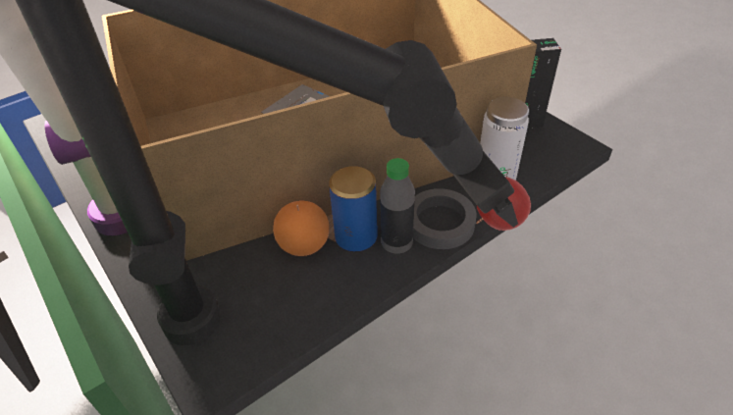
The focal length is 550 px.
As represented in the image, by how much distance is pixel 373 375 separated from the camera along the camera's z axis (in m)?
1.580

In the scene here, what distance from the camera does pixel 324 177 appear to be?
84.0 centimetres

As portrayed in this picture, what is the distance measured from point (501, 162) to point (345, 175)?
0.855 ft

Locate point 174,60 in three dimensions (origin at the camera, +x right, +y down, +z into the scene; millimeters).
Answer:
(-362, -277, 1039)

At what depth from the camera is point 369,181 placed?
775mm

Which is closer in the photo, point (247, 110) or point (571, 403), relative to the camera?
point (247, 110)

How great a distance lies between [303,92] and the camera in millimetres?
1104

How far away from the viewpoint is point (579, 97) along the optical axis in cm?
248.2

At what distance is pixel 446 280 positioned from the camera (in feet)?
5.917

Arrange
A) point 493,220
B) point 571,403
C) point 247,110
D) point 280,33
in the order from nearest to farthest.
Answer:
1. point 280,33
2. point 493,220
3. point 247,110
4. point 571,403

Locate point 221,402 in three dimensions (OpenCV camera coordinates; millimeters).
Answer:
(-179, 240, 685)

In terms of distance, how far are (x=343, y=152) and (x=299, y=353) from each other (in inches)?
11.57

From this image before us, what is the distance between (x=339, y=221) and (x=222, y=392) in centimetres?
27.6

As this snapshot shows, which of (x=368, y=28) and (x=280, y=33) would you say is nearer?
(x=280, y=33)

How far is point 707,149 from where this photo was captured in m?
2.208

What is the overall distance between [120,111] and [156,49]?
565 millimetres

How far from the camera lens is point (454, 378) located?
156.6cm
